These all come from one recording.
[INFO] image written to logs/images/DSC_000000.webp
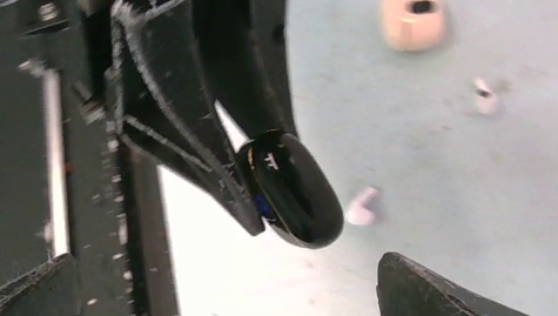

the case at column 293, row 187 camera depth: 20 centimeters
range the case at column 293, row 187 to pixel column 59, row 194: 27 centimeters
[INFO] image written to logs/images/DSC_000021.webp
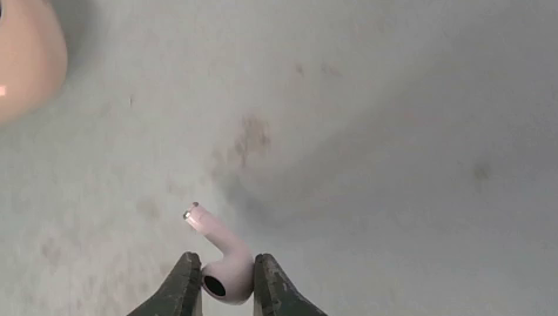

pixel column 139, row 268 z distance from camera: 16 centimeters
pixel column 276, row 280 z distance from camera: 12 centimeters
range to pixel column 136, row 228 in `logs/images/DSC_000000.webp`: 38 centimeters
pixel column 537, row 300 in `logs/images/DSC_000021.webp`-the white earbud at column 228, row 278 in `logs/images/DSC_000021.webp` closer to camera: The white earbud at column 228, row 278 in `logs/images/DSC_000021.webp`
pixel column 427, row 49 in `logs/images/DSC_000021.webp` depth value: 15 centimeters
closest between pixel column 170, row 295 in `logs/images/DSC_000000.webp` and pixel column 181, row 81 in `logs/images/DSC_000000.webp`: Pixel column 181, row 81 in `logs/images/DSC_000000.webp`
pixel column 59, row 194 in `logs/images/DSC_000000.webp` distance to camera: 40 centimeters
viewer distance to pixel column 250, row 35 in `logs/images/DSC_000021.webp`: 15 centimeters
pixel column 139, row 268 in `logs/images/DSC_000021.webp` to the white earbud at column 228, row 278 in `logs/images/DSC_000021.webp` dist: 4 centimeters
